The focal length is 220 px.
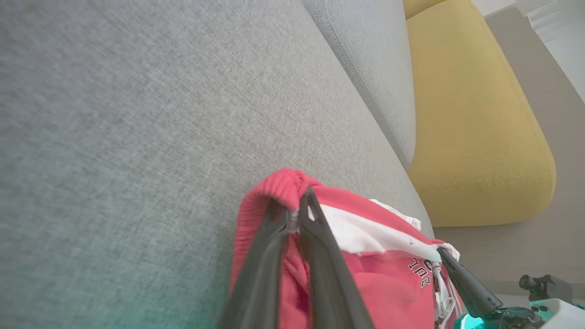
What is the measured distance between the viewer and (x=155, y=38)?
0.109 m

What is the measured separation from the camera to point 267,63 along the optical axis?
176 mm

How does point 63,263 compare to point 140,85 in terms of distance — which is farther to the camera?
point 140,85

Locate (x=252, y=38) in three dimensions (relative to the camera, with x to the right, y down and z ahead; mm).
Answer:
(-31, -105, 170)

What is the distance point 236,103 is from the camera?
0.465 feet

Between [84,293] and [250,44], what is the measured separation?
0.172m

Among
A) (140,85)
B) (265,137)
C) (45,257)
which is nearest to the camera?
(45,257)

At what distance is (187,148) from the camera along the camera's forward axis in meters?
0.111

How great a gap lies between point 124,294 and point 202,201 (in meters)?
0.047

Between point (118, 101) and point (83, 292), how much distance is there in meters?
0.073

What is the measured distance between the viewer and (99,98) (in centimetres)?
8.6

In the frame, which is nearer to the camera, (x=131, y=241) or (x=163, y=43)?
(x=131, y=241)

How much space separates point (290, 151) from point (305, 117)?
0.131ft

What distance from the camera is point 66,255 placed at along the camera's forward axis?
71 millimetres

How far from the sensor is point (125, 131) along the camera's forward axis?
91 mm

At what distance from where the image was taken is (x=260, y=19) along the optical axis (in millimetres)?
184

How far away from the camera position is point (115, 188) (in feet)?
0.280

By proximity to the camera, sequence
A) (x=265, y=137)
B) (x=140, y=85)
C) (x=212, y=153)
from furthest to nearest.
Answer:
(x=265, y=137)
(x=212, y=153)
(x=140, y=85)

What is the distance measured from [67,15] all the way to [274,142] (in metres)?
0.118

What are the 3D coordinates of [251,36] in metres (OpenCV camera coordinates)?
(-0.031, -0.106, 0.170)

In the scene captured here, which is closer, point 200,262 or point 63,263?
point 63,263

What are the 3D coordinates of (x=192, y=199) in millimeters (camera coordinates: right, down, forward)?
(-49, 12, 108)

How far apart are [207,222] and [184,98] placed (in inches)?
2.57
